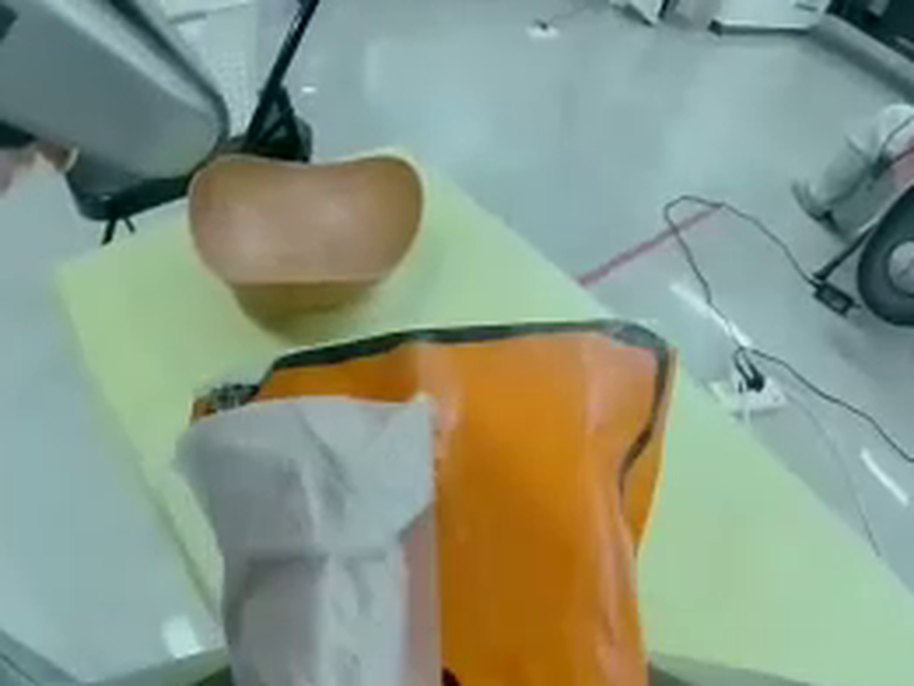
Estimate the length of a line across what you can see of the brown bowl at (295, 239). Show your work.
True size ≈ 22.2 cm
Edge pixels: (194, 238), (414, 238)
Size in the image = 414 - 194 = 220 px
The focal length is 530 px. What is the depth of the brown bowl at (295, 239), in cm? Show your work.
Depth = focal length · true size / size in the image = 530 · 22.2 / 220 = 53.5 cm
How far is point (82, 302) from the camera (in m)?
0.490
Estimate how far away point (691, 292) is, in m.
1.319
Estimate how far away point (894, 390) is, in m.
1.223
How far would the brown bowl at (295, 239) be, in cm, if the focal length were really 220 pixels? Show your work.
Depth = focal length · true size / size in the image = 220 · 22.2 / 220 = 22.2 cm
